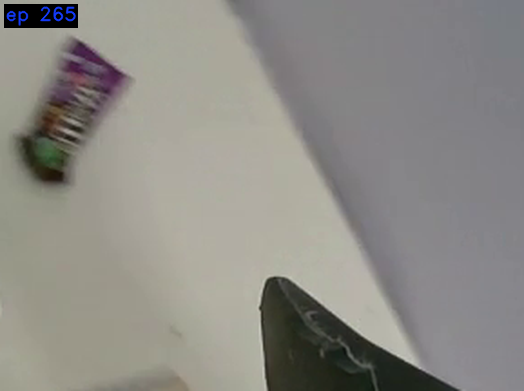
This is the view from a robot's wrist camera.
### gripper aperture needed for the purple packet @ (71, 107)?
5.2 cm

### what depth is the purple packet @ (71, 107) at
64.3 cm

